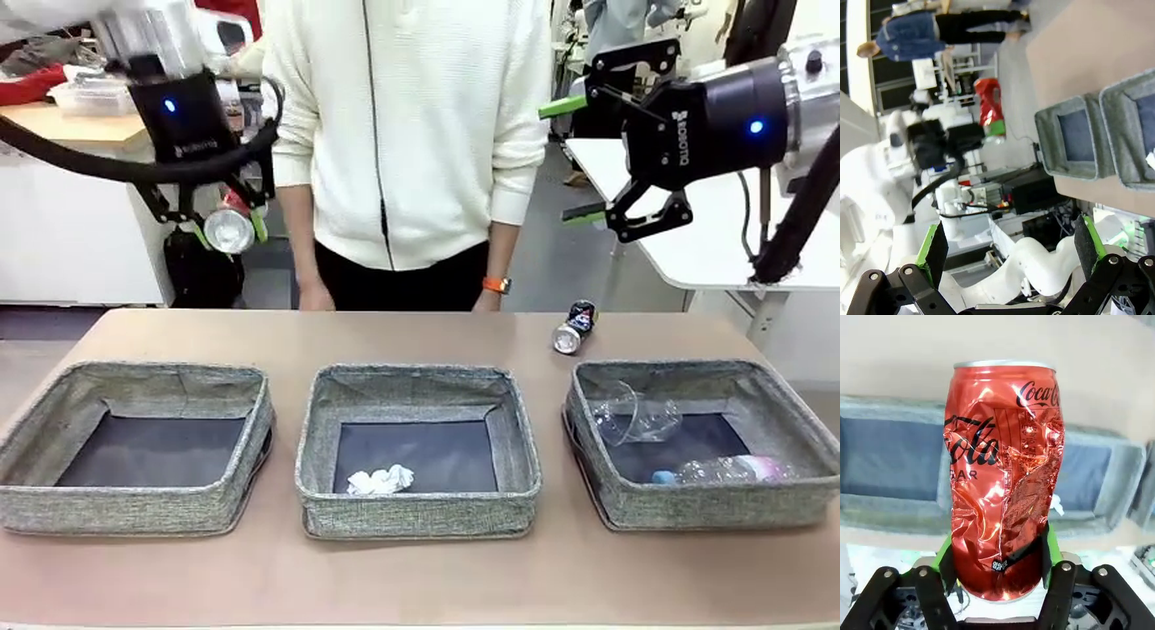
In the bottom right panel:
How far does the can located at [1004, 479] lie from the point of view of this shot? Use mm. approx. 101 mm
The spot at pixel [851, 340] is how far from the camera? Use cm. approx. 32.2 cm
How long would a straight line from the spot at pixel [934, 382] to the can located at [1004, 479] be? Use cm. approx. 34.1 cm
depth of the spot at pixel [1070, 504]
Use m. approx. 0.518 m
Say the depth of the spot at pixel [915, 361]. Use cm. approx. 36.3 cm
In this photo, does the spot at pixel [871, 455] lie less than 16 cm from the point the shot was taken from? no
